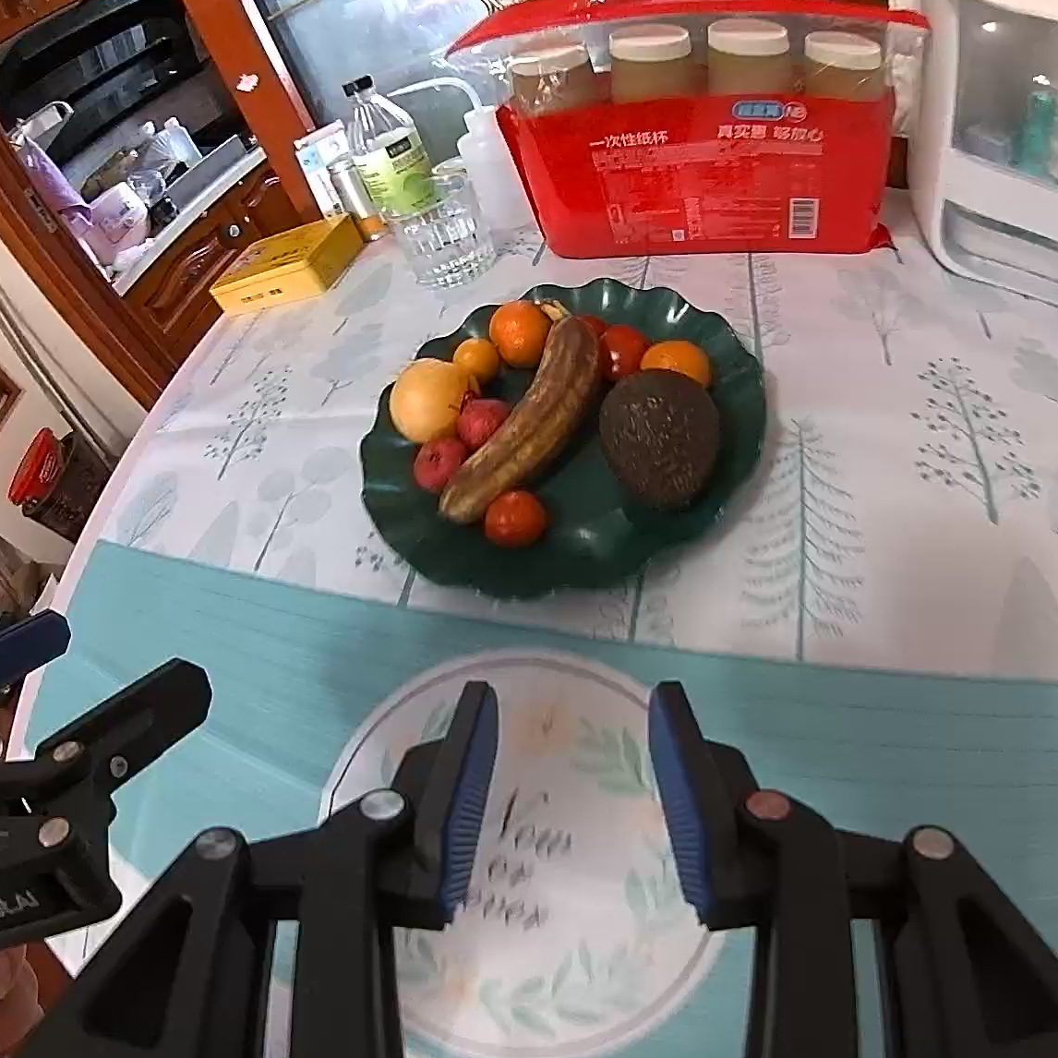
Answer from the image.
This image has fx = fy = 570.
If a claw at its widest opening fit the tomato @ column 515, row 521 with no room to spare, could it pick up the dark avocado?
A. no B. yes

A

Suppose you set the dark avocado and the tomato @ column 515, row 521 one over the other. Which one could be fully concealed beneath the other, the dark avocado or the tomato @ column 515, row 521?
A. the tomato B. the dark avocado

A

